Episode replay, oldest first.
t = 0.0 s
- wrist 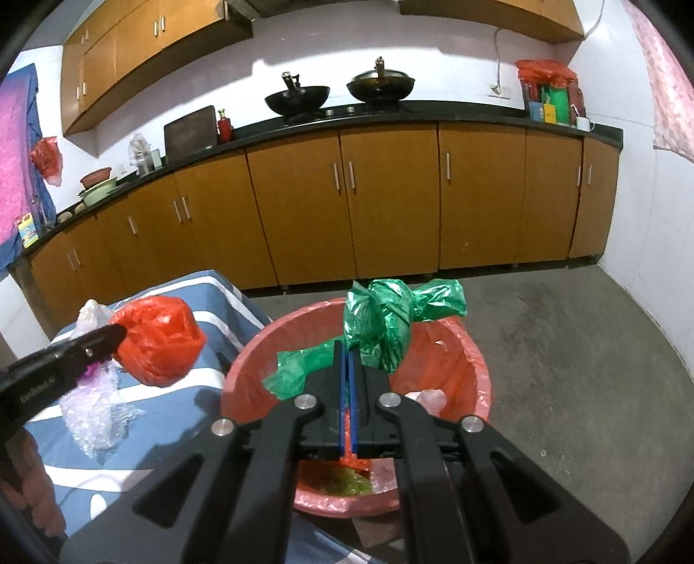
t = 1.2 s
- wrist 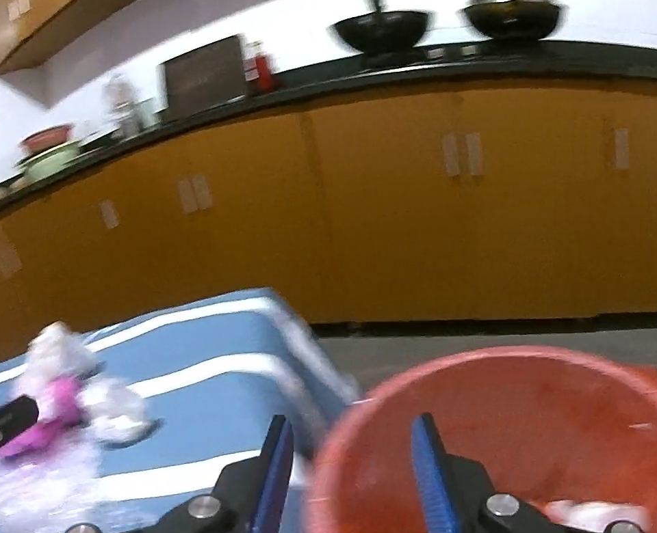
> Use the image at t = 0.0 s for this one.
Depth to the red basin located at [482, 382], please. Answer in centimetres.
22.2
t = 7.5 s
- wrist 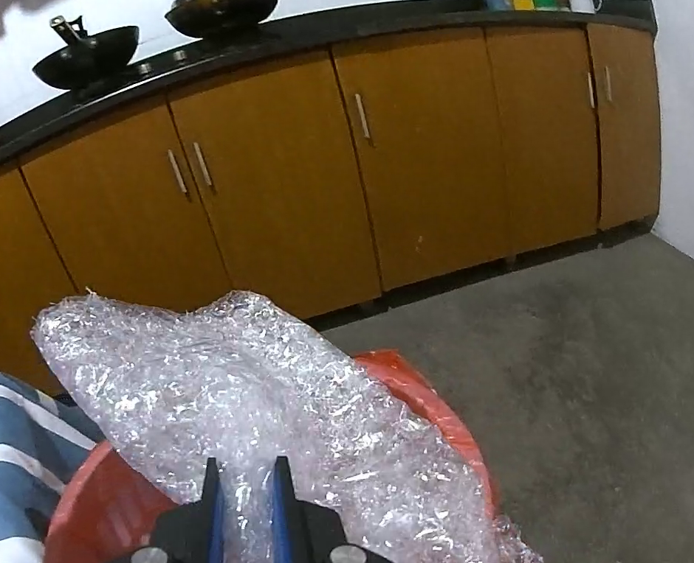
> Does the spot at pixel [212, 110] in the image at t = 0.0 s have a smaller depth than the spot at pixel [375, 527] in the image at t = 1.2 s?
No.
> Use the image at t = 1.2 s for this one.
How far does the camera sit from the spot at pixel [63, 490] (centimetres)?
26.9
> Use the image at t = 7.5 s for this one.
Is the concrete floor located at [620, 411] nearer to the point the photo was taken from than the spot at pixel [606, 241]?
Yes.
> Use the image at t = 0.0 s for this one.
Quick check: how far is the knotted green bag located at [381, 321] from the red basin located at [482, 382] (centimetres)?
16.2
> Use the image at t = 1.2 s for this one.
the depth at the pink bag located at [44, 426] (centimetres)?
31.5
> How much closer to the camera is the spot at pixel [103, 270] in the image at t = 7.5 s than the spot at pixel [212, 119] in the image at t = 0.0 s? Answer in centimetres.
27.1
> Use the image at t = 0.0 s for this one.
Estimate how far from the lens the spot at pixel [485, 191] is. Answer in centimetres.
96.4
